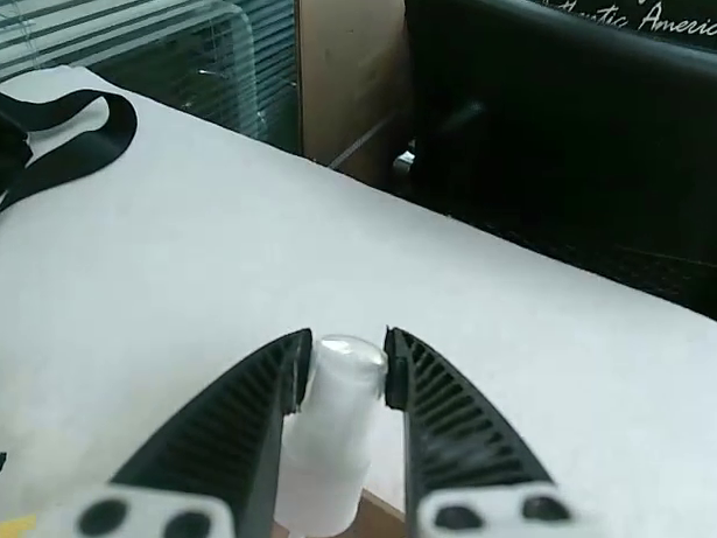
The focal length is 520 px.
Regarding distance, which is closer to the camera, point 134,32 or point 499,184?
point 499,184

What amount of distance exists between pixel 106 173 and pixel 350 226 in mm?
250

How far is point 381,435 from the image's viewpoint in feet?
1.106

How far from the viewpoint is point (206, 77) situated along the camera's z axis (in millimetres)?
1077

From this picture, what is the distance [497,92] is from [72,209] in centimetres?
40.4

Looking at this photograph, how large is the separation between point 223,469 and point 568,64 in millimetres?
422

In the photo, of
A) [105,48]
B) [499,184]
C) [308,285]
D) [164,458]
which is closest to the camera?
[164,458]

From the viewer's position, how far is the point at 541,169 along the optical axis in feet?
1.780

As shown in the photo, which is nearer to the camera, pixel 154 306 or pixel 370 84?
pixel 154 306

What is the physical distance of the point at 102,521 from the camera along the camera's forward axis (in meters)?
0.070

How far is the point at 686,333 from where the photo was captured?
1.362 ft

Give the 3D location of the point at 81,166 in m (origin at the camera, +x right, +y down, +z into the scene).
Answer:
(-0.267, -0.099, 0.512)

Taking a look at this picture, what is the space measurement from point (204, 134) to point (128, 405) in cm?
33.8

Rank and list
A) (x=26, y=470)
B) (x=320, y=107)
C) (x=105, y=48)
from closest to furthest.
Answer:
(x=26, y=470), (x=105, y=48), (x=320, y=107)

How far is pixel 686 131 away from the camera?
408 mm

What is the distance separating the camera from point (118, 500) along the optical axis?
0.074m

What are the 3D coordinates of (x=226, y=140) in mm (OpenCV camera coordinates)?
(-144, -141, 579)

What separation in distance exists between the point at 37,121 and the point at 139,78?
438 mm

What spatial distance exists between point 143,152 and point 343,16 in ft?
2.409

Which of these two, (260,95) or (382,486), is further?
(260,95)

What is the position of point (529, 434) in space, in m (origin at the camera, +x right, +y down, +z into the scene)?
(0.112, 0.109, 0.344)

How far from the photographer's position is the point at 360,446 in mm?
144

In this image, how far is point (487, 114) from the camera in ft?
1.735
